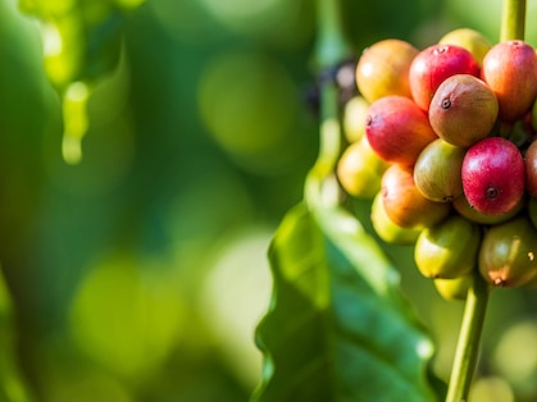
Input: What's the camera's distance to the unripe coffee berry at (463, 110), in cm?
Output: 28.0
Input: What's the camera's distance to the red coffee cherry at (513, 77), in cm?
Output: 28.5
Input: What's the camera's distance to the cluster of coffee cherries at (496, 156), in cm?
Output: 28.0
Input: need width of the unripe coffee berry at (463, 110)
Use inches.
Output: 0.5
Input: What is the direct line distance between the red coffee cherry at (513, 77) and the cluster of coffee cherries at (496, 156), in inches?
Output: 0.6
